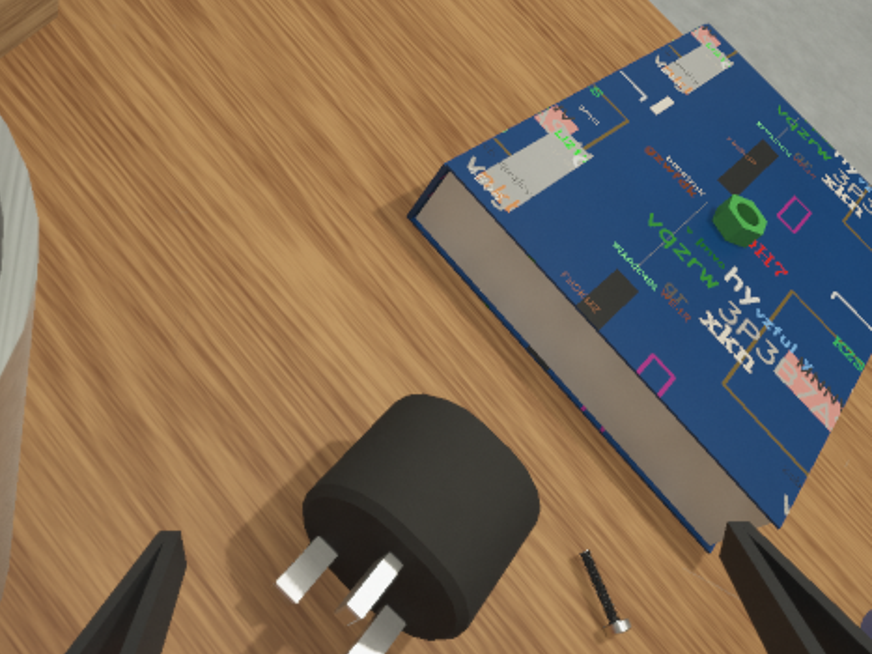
If the gripper moves 3.3 cm in the direction it points, is it still short of the charger at (415, 526), or not?
A) Yes B) No
=> B
What's the forward offset of the book at (660, 281) from the fingertips along the tool axis?
A) 27.5 cm B) 13.0 cm C) 6.1 cm
=> B
What's the lateral misalignment of the bolt at (604, 597) relative to the jaws?
A) left 4.8 cm B) right 4.8 cm
=> B
